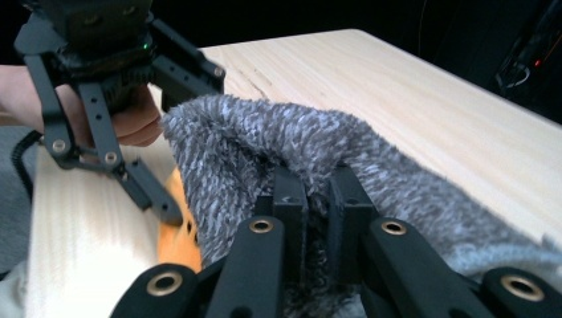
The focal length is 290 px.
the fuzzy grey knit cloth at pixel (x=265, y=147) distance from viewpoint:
9.5 cm
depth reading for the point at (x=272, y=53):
51.6 cm
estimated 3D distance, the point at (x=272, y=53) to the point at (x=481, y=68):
134.1 cm
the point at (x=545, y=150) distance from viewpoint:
34.9 cm
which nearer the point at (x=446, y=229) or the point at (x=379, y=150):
the point at (x=446, y=229)
